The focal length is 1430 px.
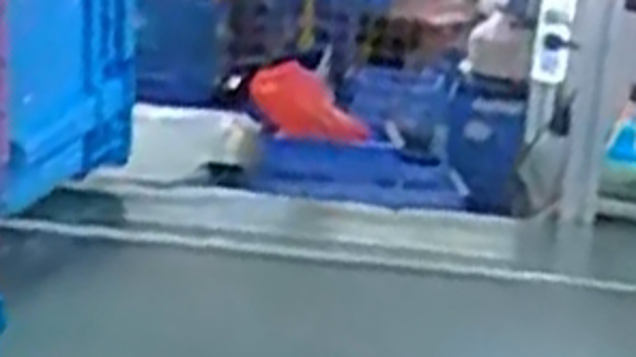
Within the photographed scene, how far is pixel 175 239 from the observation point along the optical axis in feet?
5.419

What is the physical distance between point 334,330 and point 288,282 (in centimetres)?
9.9

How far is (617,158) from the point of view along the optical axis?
236.7cm

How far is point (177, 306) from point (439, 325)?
29.6 centimetres

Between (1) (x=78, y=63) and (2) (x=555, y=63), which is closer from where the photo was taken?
(1) (x=78, y=63)

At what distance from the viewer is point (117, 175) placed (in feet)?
6.131

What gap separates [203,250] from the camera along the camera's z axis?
1.664 meters

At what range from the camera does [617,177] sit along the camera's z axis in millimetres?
2271

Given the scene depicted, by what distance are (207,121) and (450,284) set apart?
129.9 centimetres

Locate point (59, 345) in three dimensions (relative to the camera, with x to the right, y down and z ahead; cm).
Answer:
(-26.4, 17.0, 144.9)

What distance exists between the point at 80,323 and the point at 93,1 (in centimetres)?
48.1

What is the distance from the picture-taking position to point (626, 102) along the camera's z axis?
2316 mm

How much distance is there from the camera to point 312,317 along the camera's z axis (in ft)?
5.277

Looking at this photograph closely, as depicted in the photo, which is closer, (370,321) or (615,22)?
(370,321)

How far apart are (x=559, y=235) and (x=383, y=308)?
1.356 feet

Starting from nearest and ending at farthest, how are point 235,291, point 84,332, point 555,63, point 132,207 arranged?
point 84,332
point 235,291
point 132,207
point 555,63

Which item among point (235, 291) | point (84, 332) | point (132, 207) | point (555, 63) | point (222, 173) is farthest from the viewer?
point (555, 63)

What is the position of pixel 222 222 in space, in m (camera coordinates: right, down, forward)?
(-0.117, 0.054, 1.737)

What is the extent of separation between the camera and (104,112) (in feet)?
6.058

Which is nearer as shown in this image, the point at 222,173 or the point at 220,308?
the point at 220,308

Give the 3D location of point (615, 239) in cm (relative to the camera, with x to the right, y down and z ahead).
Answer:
(42.0, 8.7, 202.8)

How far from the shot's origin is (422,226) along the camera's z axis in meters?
1.797

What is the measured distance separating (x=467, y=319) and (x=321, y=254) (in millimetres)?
215
